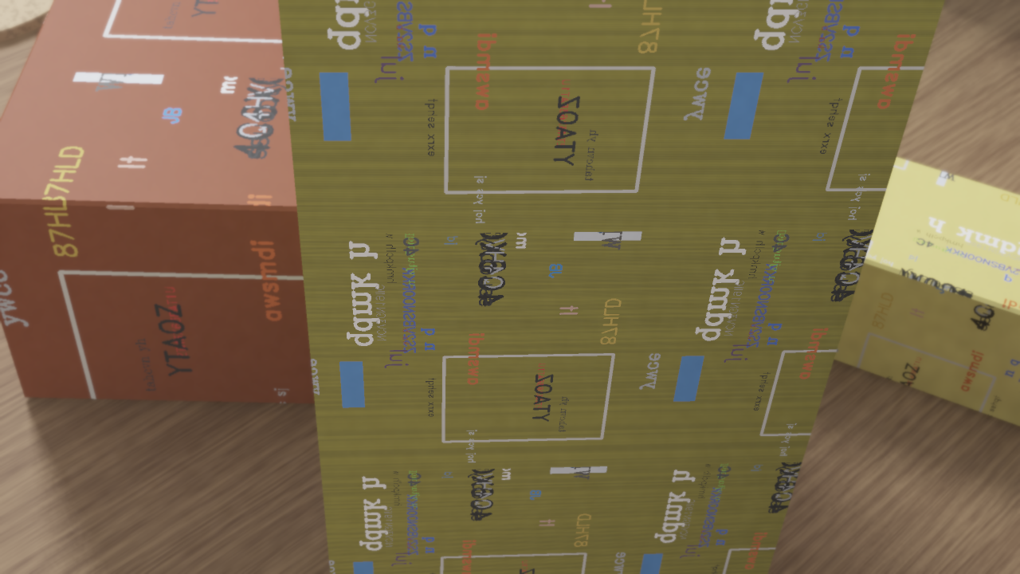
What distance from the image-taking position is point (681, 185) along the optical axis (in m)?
0.187

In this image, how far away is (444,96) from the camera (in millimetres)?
174

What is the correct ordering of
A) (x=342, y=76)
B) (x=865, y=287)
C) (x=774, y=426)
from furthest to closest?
(x=865, y=287)
(x=774, y=426)
(x=342, y=76)

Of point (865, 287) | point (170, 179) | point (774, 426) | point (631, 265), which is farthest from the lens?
point (865, 287)

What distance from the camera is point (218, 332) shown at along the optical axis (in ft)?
1.010

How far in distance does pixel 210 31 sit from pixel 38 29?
139 millimetres

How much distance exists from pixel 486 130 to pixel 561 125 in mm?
10

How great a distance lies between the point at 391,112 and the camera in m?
0.176

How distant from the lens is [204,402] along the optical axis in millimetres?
325

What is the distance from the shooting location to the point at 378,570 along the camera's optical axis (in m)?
0.248

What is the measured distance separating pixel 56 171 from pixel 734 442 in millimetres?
158

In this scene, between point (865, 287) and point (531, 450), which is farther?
point (865, 287)

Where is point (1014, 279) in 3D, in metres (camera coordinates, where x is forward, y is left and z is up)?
(0.317, -0.121, 0.002)

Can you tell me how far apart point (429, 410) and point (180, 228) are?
0.095 meters

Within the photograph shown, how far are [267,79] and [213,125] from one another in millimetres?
21

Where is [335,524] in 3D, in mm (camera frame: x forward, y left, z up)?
(238, 31, -43)

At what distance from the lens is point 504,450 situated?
0.226 meters

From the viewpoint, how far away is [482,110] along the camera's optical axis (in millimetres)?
176

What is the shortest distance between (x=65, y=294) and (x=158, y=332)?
0.89 inches

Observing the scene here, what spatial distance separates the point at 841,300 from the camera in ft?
0.675

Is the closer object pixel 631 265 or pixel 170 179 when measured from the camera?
pixel 631 265

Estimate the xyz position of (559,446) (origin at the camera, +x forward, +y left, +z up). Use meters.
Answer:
(0.226, -0.009, -0.027)

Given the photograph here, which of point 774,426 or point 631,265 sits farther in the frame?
point 774,426
